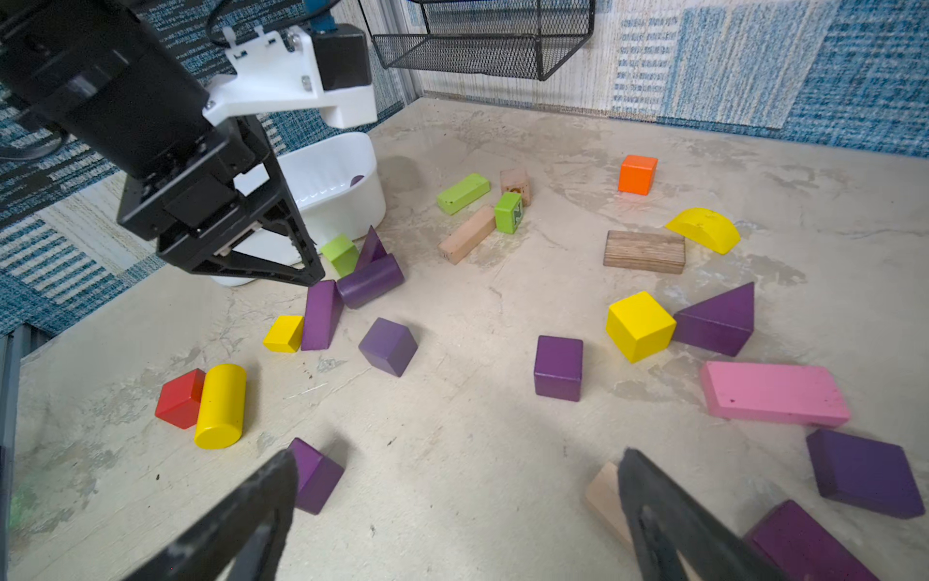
To set a block down between the yellow wooden cylinder at 217,434 and the purple triangular prism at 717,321 in the image, which side of the purple triangular prism should it go on, left or right?
left
After turning the image 90 degrees counterclockwise, is the yellow wooden cylinder at 217,434 below or above the purple triangular prism?
below
Moving sideways at a steady speed, the red wooden cube at 179,402 would exit the picture quickest by heading which way, left or right?
left
To drag the red wooden cube at 179,402 away from the yellow wooden cube at 640,323, should I pull it rightward in the picture?
no
If someone viewed this photo upside down, would the purple triangular prism look higher than the yellow wooden cylinder at 217,434 to them?
no
If this photo were flipped upside down, would the purple triangular prism appear below the yellow wooden cylinder at 217,434?
yes
